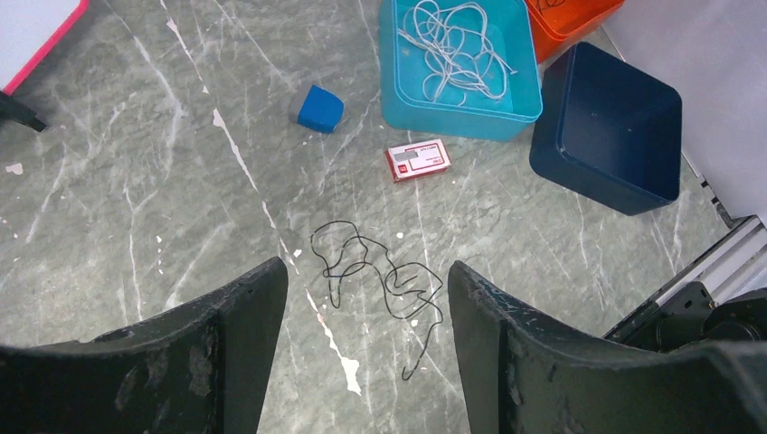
[request] will need to grip the red-and-white box, how wide is it
[reply] approximately 3.8 cm
[request] How far is it from the orange plastic tray at column 563, row 18 over to the red-and-white box at column 419, row 158?
[reply] approximately 37.0 cm
[request] The orange plastic tray — depth?
[reply] approximately 59.7 cm
